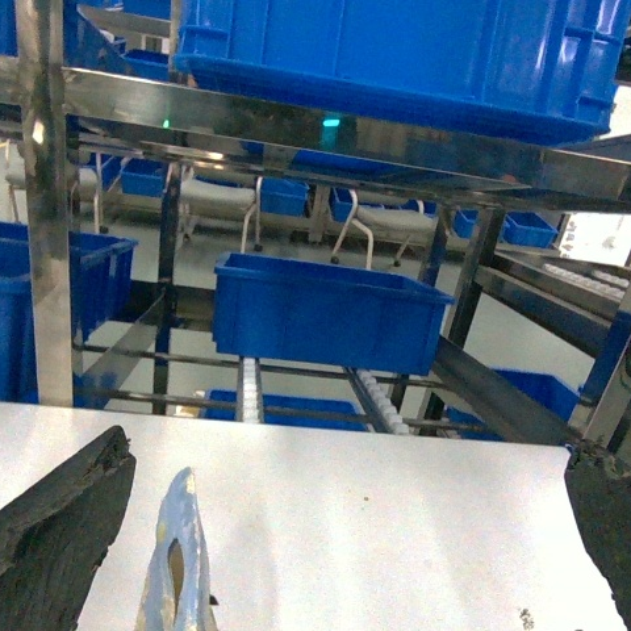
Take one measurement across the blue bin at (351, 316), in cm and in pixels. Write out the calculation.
Real size ≈ 44.6 cm
Edges: (216, 301), (439, 326)
Size in pixels = √((439 − 216)² + (326 − 301)²) = 224 px
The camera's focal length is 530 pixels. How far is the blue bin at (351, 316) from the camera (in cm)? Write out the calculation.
Depth = focal length × real size / size in pixels = 530 × 44.6 / 224 = 105.5 cm
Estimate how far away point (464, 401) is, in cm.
103.5
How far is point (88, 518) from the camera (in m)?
0.084
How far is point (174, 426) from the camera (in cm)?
58.1
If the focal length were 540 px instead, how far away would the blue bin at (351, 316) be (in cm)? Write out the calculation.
Depth = focal length × real size / size in pixels = 540 × 44.6 / 224 = 107.5 cm
